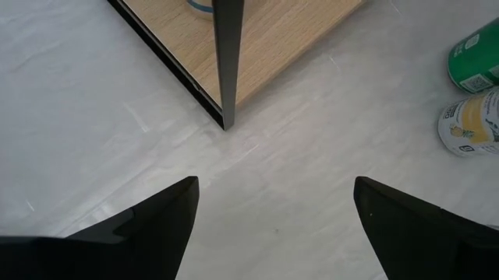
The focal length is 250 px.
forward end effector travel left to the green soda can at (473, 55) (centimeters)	15.4
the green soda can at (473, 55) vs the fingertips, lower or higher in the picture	higher
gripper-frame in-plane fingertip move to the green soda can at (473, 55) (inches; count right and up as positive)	[7.8, 2.1]
